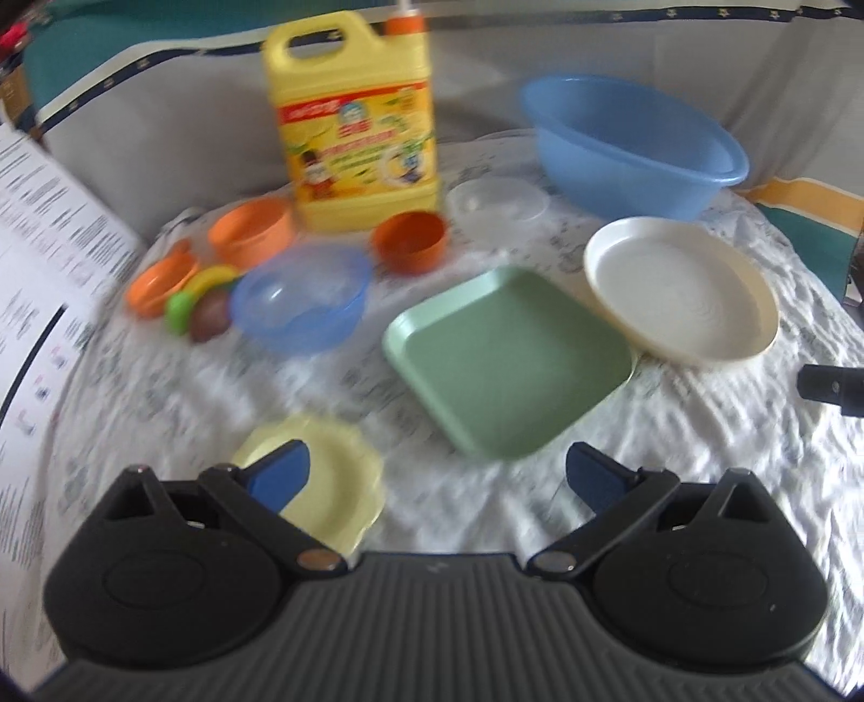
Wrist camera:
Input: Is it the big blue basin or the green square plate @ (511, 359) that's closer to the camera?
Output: The green square plate.
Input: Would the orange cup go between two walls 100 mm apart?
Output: Yes.
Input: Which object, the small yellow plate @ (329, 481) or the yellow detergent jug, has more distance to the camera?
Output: The yellow detergent jug.
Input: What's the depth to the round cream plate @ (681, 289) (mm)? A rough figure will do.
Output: 307 mm.
